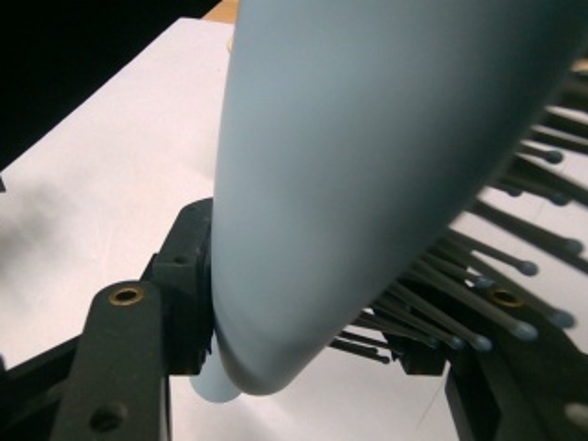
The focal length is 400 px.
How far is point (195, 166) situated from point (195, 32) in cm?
26.8

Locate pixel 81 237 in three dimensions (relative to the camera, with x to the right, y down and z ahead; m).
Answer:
(-0.196, 0.016, 0.353)

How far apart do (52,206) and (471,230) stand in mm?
385

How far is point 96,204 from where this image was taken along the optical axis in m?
0.375

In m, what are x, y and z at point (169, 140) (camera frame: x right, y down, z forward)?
(-0.129, -0.083, 0.403)

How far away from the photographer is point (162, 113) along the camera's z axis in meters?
0.437

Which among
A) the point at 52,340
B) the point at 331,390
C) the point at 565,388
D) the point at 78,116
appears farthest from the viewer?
the point at 78,116

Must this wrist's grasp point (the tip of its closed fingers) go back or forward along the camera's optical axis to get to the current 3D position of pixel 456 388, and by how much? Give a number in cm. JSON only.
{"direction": "back", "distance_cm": 4.1}

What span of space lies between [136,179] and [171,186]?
0.047 m

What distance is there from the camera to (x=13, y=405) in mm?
56

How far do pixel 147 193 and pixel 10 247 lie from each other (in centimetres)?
15.5

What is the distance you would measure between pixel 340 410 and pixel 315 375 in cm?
2.3

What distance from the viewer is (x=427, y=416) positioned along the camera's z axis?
0.208 m

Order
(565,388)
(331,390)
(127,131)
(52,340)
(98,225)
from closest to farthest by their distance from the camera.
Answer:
(565,388)
(331,390)
(52,340)
(98,225)
(127,131)

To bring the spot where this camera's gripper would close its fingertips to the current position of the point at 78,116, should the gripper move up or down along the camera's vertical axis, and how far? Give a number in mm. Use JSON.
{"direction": "up", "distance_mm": 139}

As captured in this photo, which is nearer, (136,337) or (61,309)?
(136,337)

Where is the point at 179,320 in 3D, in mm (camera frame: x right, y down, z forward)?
(-23, 20, 77)

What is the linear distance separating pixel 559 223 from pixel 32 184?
1.600 feet

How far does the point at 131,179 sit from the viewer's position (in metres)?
0.384

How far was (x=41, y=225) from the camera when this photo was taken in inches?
14.96

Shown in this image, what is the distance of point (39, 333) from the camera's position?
30.1cm

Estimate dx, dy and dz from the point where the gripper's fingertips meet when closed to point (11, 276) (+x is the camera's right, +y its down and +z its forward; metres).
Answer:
(-0.261, 0.046, 0.235)

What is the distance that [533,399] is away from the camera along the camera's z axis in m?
0.055

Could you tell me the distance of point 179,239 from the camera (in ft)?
0.283

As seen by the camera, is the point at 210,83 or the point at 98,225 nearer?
the point at 98,225

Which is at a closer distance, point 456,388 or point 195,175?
point 456,388

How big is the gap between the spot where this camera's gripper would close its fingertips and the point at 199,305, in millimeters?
40
